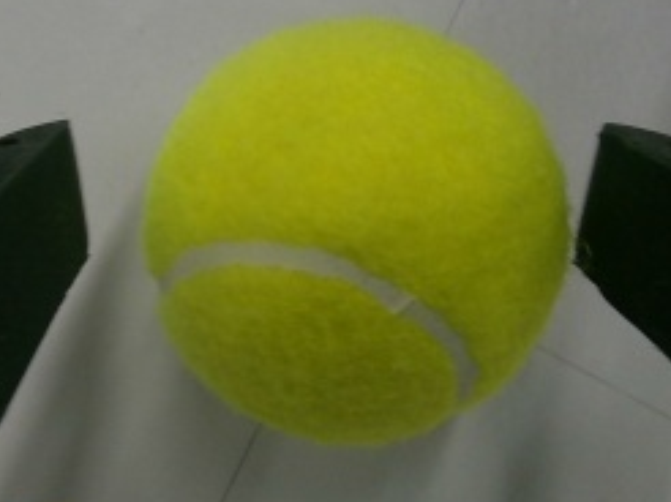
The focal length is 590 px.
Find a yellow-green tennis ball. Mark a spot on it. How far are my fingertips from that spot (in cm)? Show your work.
Where the fingertips would meet: at (320, 179), depth ≈ 10.8 cm
Yellow-green tennis ball: at (355, 230), depth ≈ 6.6 cm
Forward = object depth − fingertip depth = 6.6 − 10.8 = -4.2 cm
Right of the fingertips ≈ 0.2 cm
Down from the fingertips ≈ 0.7 cm
Distance = √(forward² + right² + down²) = √((-4.2)² + 0.2² + 0.7²) = 4.3 cm
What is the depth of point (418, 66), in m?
0.074
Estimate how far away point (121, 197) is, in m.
0.126
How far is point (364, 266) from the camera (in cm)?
6.6
